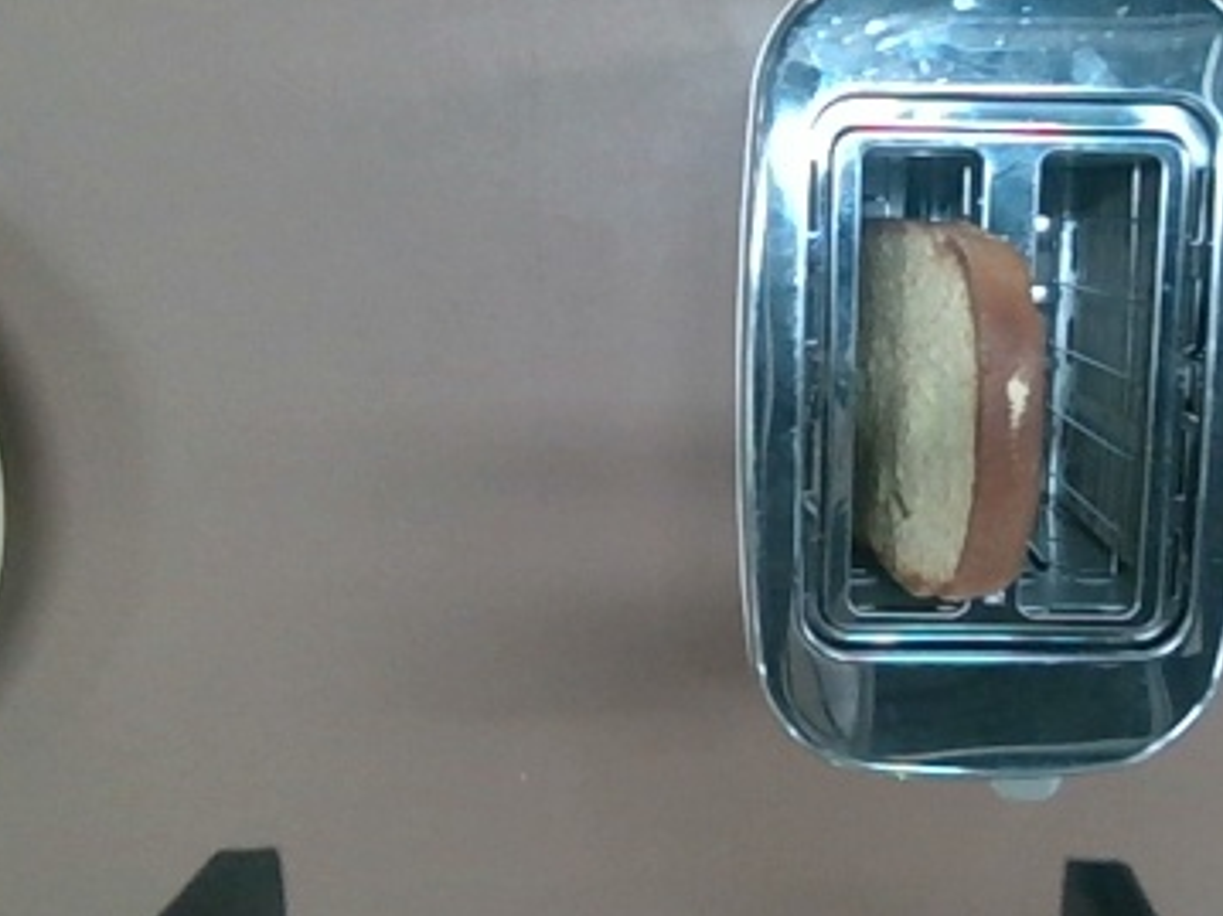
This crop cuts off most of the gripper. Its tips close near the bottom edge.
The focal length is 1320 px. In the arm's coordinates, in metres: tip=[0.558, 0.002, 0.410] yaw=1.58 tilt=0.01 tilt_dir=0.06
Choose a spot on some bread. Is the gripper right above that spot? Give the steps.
Bread: at (952, 335)
Going straight down, the gripper lands at: (732, 512)
Offset right in the picture ~ 0.061 m
Offset up in the picture ~ 0.055 m
Picture right, in the arm's axes = (cos(yaw), sin(yaw)) = (cos(1.58), sin(1.58)) = (-0.009, 1.000)
Picture up, in the arm's axes = (-sin(yaw), cos(yaw)) = (-1.000, -0.009)
Move = offset right * picture right + offset up * picture up = 0.061 * (-0.009, 1.000) + 0.055 * (-1.000, -0.009) = (-0.056, 0.061) m
Target = tip + move = (0.558, 0.002) + (-0.056, 0.061) = (0.502, 0.063) m
Length of the move = sqrt((-0.056)**2 + 0.061**2) = 0.083 m
Lined up (within 0.02 m)? 0.083 >= 0.02, so no
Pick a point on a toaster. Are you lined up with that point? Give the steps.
Toaster: at (1064, 100)
Going straight down, the gripper lands at: (732, 512)
Offset right in the picture ~ 0.096 m
Offset up in the picture ~ 0.120 m
Picture right, in the arm's axes = (cos(yaw), sin(yaw)) = (cos(1.58), sin(1.58)) = (-0.009, 1.000)
Picture up, in the arm's axes = (-sin(yaw), cos(yaw)) = (-1.000, -0.009)
Move = offset right * picture right + offset up * picture up = 0.096 * (-0.009, 1.000) + 0.120 * (-1.000, -0.009) = (-0.121, 0.095) m
Target = tip + move = (0.558, 0.002) + (-0.121, 0.095) = (0.437, 0.097) m
Length of the move = sqrt((-0.121)**2 + 0.095**2) = 0.154 m
Lined up (within 0.02 m)? 0.154 >= 0.02, so no
